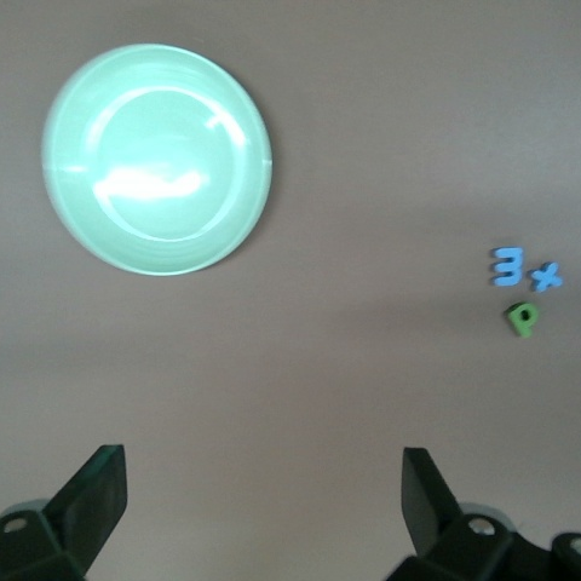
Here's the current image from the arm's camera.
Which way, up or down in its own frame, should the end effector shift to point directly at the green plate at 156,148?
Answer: up
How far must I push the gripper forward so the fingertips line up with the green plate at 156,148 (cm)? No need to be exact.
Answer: 29 cm
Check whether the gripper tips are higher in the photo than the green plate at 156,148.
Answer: no
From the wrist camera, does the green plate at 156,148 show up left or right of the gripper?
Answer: left
